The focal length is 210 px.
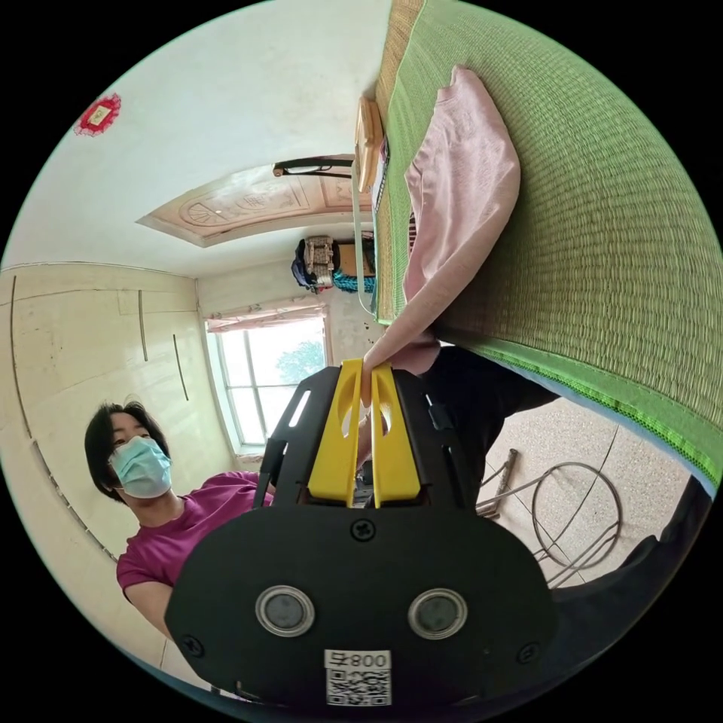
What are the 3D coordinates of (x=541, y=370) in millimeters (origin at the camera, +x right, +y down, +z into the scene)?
(172, 2, 162)

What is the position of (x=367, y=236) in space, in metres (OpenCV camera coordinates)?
(0.044, -1.834, 2.618)

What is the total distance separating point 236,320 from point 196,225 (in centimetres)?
214.9

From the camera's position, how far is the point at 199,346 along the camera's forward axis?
11.918 feet

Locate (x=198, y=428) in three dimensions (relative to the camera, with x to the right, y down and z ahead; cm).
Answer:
(-340.3, 124.9, 345.4)

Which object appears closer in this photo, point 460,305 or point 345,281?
point 460,305

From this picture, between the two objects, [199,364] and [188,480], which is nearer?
[188,480]

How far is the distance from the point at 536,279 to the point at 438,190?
12.36 inches

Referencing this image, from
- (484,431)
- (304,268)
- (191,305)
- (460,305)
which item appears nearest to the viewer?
(460,305)

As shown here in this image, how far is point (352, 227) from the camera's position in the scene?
2.432 meters

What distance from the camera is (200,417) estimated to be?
11.701 feet

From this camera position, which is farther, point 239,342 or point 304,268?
point 239,342

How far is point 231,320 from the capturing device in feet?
11.937

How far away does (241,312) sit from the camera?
11.739ft

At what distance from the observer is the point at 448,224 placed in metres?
0.308

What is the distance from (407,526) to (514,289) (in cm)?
24.8

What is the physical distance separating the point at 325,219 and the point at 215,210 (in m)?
1.315

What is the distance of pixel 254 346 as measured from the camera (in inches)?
159.42

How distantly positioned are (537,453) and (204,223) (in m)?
3.689

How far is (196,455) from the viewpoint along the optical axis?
10.671ft

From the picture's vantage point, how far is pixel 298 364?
4205mm

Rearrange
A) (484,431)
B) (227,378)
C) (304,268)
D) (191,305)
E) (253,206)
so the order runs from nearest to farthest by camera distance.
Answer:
(484,431), (253,206), (304,268), (191,305), (227,378)

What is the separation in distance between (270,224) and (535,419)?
3.237 meters
